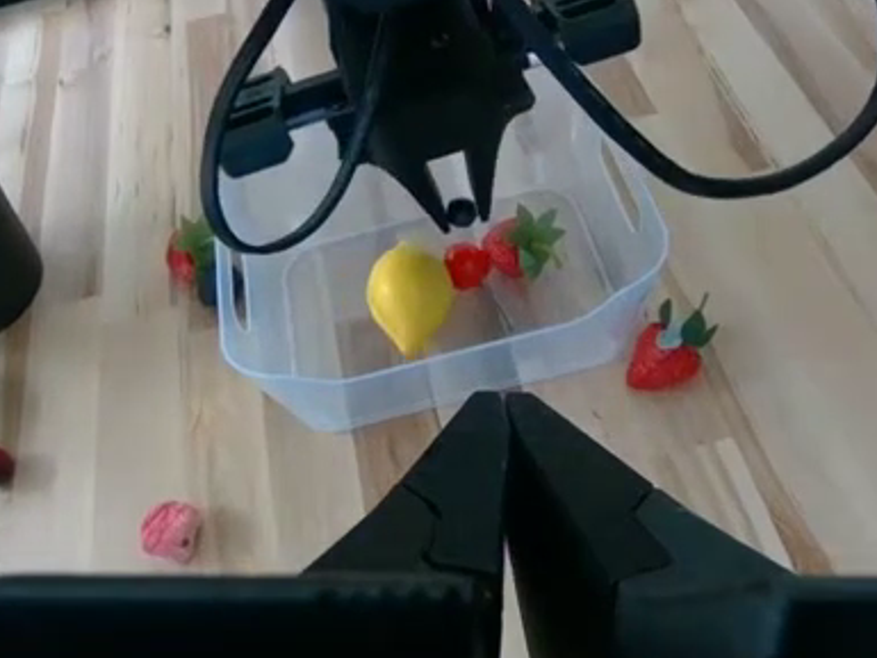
Suppose a robot labels objects in order along a horizontal pass, and the small red fruit at 470,262 gets an earlier label than the strawberry at 666,349. Did it start at the left or right?
Answer: Left.
Tap the lemon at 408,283 on its side nearest the strawberry at 666,349. Does it scoot right or left as the camera sees it?
Answer: Left.
